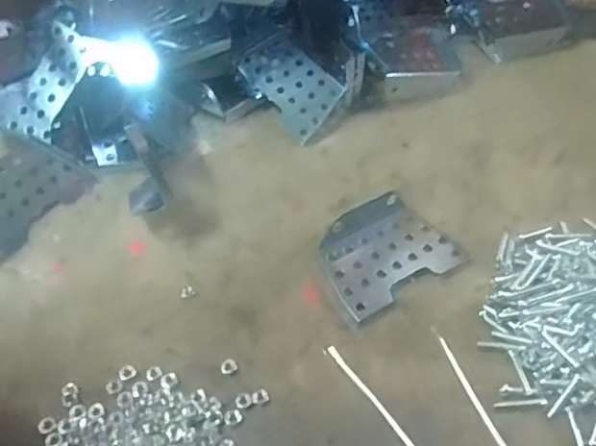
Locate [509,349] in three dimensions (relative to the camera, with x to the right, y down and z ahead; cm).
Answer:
(9.6, 5.7, 28.2)

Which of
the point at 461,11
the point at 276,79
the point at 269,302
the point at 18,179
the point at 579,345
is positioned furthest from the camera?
the point at 461,11

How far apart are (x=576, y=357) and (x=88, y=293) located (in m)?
0.229

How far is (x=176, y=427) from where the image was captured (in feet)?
0.839

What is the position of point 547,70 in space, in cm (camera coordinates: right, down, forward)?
(16.8, -10.3, 42.0)

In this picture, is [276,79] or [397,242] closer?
[397,242]

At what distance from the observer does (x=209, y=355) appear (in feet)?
0.933

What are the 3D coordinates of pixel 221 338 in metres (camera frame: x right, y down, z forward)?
(-0.036, 0.054, 0.290)

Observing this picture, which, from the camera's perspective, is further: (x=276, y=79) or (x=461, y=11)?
(x=461, y=11)

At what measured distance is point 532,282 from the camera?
0.301 metres

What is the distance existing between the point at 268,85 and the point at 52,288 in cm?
17.5

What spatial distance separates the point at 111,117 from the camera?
360mm

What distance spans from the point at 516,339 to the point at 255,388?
0.395ft

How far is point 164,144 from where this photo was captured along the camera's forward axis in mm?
368

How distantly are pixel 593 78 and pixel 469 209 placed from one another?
0.504ft

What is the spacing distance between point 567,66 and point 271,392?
12.07 inches

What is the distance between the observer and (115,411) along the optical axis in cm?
26.4

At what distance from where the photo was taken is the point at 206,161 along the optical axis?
36.2 centimetres

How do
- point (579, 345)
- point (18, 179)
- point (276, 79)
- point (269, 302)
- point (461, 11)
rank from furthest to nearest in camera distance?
point (461, 11), point (276, 79), point (18, 179), point (269, 302), point (579, 345)

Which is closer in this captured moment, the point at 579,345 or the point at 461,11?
the point at 579,345

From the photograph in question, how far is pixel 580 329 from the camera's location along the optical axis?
0.908ft

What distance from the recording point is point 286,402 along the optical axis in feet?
0.888

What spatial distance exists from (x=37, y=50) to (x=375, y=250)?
0.227 metres
